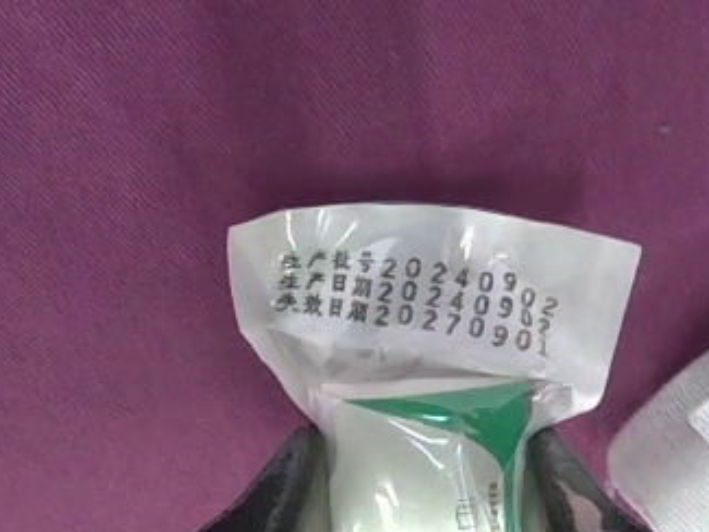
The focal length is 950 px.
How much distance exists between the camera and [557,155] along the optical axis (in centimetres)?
13.6

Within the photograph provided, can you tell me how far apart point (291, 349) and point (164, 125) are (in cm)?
3.5

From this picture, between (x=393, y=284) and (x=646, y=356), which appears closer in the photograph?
(x=393, y=284)

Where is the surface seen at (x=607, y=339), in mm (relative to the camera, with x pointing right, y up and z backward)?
(36, -10, -132)

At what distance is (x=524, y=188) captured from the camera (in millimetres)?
138

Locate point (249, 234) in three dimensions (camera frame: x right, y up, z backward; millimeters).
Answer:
(-14, 4, -133)

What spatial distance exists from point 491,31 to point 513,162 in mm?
19

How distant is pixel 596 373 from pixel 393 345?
30 mm

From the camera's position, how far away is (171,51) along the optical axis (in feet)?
0.40

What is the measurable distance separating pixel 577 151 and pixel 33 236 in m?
0.08

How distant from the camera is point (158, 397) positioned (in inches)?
5.80

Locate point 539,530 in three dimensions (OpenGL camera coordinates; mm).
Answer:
(23, -33, -115)

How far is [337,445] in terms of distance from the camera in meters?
0.14

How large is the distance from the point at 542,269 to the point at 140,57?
0.194 feet

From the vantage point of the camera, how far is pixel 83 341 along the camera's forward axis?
14.1 centimetres

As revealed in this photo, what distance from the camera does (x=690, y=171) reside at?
0.459ft

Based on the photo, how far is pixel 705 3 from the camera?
127mm

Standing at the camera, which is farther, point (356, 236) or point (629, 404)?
point (629, 404)

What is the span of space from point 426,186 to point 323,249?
0.057ft

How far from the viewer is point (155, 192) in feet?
0.43

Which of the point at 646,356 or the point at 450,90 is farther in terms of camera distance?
the point at 646,356
